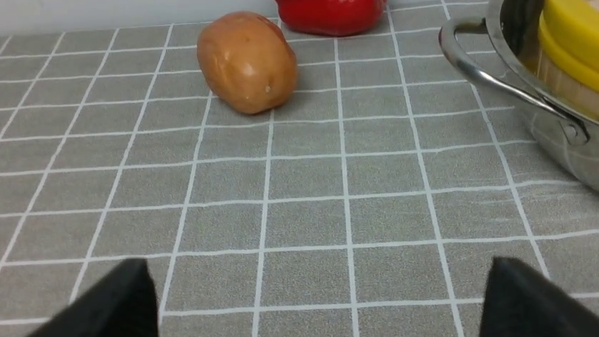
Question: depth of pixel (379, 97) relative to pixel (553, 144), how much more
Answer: ~10.4 centimetres.

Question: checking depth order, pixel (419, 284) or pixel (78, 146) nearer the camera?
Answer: Pixel (419, 284).

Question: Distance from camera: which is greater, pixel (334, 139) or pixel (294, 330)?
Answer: Pixel (334, 139).

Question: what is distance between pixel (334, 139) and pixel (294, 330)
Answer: ~14.7 centimetres.

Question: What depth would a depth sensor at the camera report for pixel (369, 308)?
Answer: ~30.5 centimetres.

